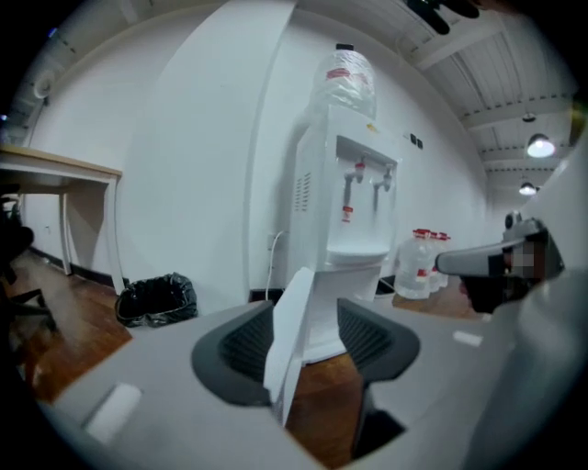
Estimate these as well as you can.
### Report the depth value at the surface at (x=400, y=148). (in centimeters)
Roughly 87.1 centimeters

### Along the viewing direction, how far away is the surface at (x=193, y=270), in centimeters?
Roughly 40.2 centimeters

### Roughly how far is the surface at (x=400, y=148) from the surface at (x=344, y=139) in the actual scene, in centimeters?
Roughly 103.6 centimeters

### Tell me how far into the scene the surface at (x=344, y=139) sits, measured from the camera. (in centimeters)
Roughly 29.5 centimeters

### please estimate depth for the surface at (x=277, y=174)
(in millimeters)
Roughly 663 millimeters

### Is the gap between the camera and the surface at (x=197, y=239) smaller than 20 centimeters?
No

